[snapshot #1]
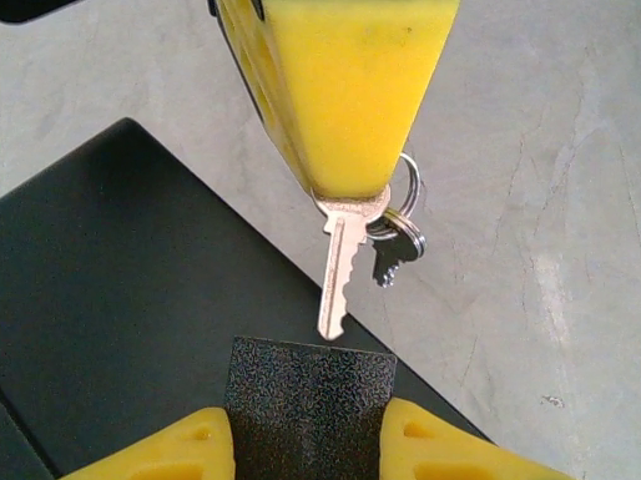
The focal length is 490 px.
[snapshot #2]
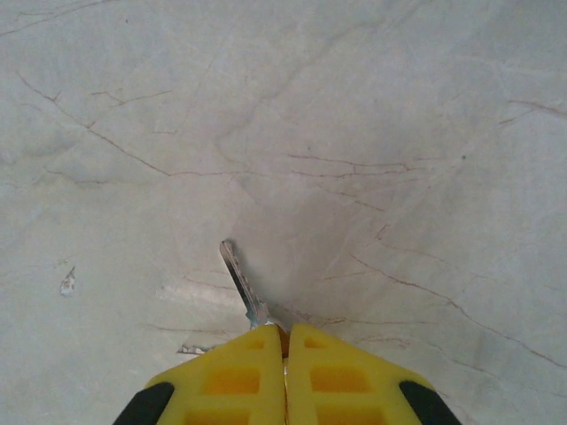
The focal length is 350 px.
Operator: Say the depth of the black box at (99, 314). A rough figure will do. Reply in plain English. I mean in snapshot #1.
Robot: Looks like 114 millimeters.
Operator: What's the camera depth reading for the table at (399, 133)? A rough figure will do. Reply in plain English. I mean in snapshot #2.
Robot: Somewhere near 87 millimeters.
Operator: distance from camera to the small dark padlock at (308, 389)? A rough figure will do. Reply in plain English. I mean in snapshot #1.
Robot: The depth is 87 millimeters.
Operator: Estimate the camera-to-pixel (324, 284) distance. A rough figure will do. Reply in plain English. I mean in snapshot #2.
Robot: I'd say 97 millimeters.
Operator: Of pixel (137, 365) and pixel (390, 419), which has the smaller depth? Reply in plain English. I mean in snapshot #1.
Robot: Pixel (390, 419).
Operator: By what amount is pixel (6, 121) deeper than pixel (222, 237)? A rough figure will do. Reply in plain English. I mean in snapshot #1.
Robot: 240 millimeters behind.
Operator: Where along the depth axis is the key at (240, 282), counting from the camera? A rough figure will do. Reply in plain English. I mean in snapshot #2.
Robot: I'd say 103 millimeters.
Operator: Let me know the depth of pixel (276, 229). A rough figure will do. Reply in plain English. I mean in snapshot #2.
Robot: Approximately 98 millimeters.
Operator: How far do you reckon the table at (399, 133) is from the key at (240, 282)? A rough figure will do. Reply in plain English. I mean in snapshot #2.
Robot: It comes to 60 millimeters.
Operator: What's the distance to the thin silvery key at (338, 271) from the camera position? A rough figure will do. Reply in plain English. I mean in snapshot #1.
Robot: Looks like 92 millimeters.
